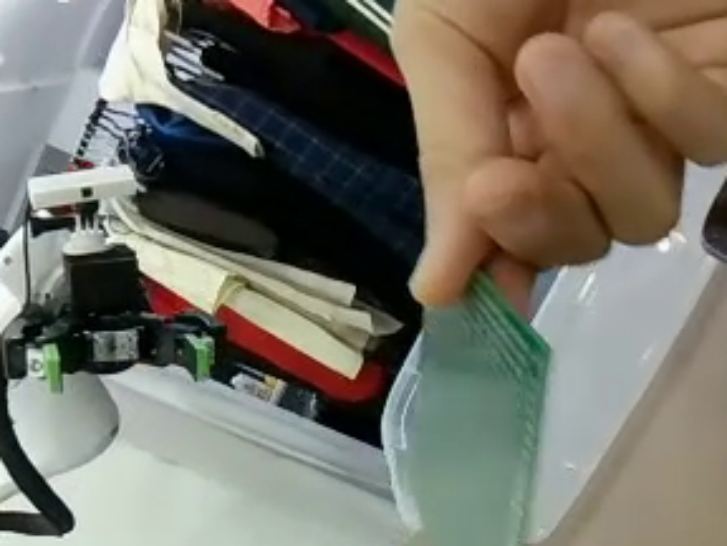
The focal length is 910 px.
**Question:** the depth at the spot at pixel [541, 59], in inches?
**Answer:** Roughly 8.4 inches.

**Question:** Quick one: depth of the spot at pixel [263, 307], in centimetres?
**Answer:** Roughly 187.6 centimetres.

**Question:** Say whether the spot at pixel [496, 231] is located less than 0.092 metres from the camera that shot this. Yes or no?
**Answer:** No.

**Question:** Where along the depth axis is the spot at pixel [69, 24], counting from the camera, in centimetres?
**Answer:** Roughly 551.6 centimetres.

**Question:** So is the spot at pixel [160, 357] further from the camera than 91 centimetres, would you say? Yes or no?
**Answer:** No.

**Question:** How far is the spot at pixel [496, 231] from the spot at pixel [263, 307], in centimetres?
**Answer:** Roughly 166.8 centimetres.

